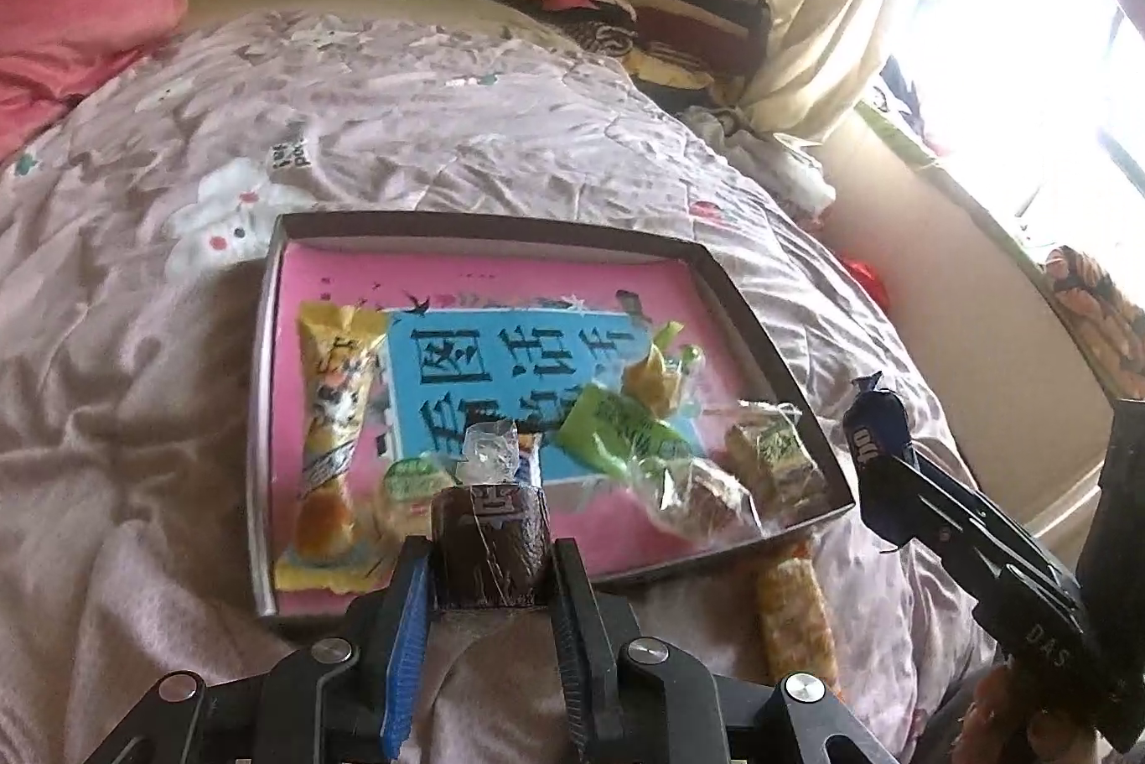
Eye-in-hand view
How far do you reckon the green packet near x=614, y=432 is from the dark brown wrapped cake near x=490, y=541? Use cm. Leave out the unit. Answer: 15.9
How far do you reckon the yellow snack bag near x=331, y=432 is from the quilt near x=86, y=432? Use cm. Leave out the unit. Answer: 13.0
What does the dark brown wrapped cake measure across? Use cm. Leave out the unit. Answer: 2.7
